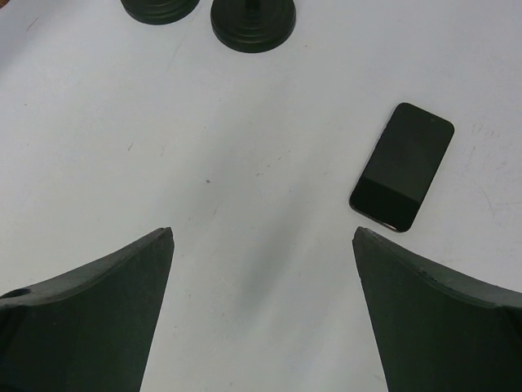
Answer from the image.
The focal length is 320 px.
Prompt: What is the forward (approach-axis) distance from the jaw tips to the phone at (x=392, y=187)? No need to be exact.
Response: 15 cm

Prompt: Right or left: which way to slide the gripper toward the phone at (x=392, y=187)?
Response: right

